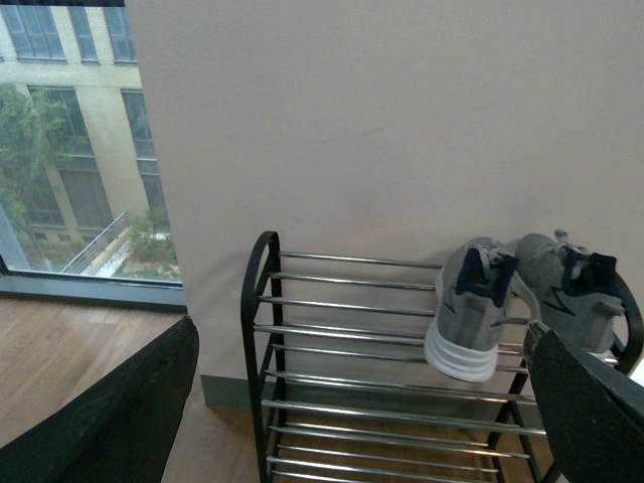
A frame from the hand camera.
As seen in the photo, which lies farther from the camera: the point at (469, 36) or the point at (279, 452)?
1) the point at (279, 452) 2) the point at (469, 36)
1
Is it the point at (353, 189) or the point at (193, 330) that's farther from the camera?
1) the point at (353, 189) 2) the point at (193, 330)
1
How far back from the lens is the point at (560, 262)?
1) 75 cm 2) 28 cm 3) 46 cm 4) 122 cm
3
How far do you reckon the point at (469, 36) is from the point at (353, 189)?
1) 53 cm 2) 36 cm 3) 24 cm 4) 79 cm
3
